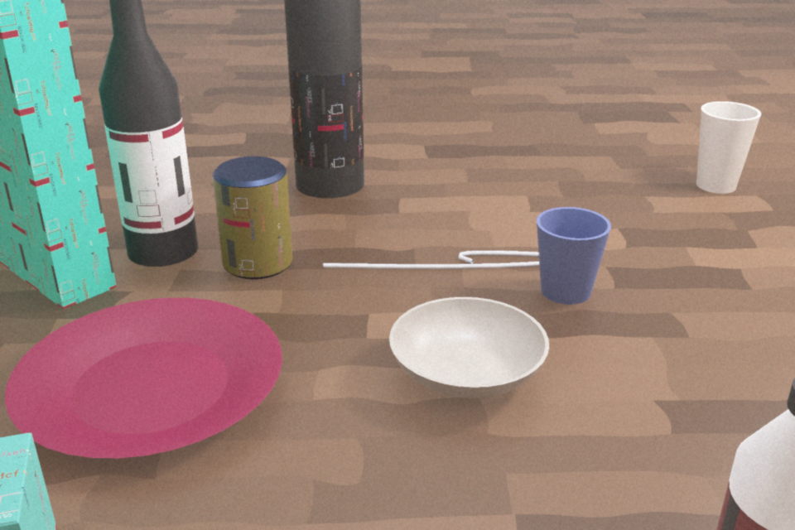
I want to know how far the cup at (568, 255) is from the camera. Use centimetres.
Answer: about 80.9 centimeters
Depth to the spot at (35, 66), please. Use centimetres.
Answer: about 73.4 centimeters
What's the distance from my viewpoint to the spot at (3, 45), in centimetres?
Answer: about 71.1 centimeters
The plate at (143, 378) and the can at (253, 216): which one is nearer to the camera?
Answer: the plate
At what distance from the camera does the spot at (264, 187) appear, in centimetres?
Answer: about 83.8 centimeters
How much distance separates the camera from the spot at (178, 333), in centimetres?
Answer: about 78.7 centimeters
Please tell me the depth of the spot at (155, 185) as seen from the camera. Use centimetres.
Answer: about 86.6 centimeters
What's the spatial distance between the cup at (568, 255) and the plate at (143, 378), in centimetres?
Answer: about 40.0 centimeters
